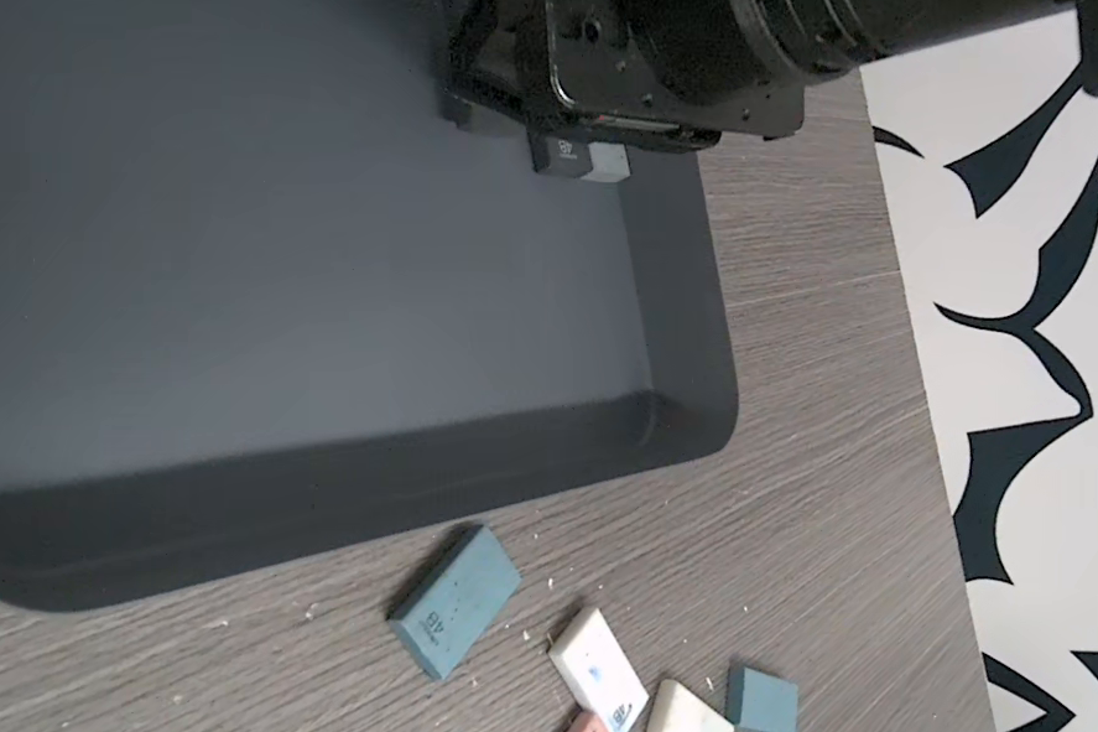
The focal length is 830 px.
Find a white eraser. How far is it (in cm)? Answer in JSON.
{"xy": [591, 662], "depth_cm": 31.8}
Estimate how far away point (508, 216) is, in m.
0.32
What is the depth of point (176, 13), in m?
0.24
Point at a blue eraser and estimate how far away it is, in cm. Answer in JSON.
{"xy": [467, 588], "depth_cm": 27.8}
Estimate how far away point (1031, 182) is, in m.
0.59
